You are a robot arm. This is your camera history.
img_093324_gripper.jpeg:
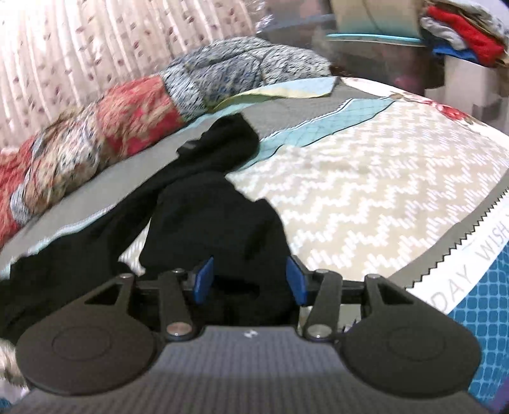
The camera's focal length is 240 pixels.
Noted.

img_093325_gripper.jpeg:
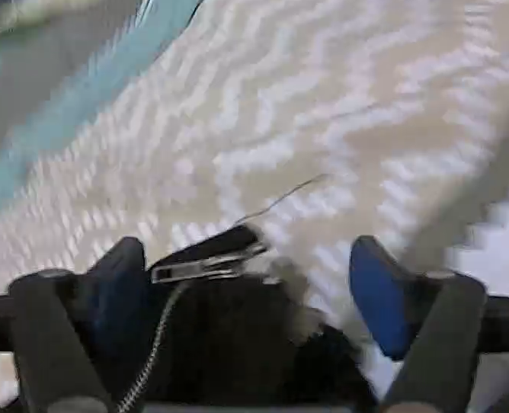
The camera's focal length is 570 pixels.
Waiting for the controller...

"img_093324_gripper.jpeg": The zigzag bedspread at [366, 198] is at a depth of 8.4in.
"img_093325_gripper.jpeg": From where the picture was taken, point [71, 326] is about 3.1in away.
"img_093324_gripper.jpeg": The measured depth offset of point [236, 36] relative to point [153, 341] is 37.1in.
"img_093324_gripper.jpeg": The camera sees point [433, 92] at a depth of 15.5in.
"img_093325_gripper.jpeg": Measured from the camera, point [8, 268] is 11.0in away.
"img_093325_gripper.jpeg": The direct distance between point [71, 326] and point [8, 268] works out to 8.8in.
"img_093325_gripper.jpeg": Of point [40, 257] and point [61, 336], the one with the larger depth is point [40, 257].
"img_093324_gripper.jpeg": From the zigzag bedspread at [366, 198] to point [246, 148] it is 7.2in.
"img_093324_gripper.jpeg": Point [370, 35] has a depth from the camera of 17.8in.
